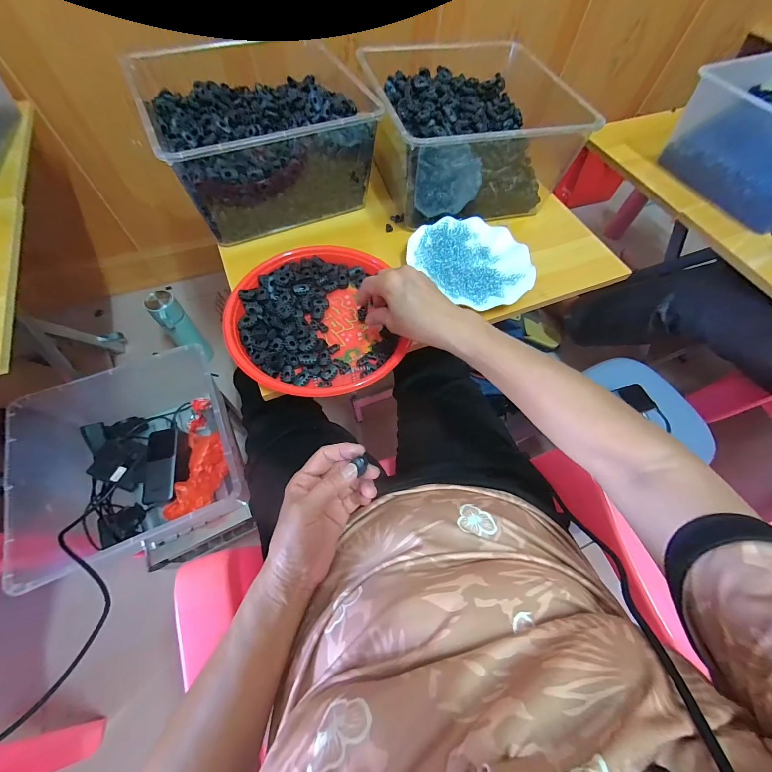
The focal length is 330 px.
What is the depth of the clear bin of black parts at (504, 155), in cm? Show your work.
Edge pixels: (377, 125), (603, 125)
True size ≈ 37.4 cm
Apparent size = 603 - 377 = 226 px
Distance from the camera = focal length · true size / apparent size = 330 · 37.4 / 226 = 54.6 cm
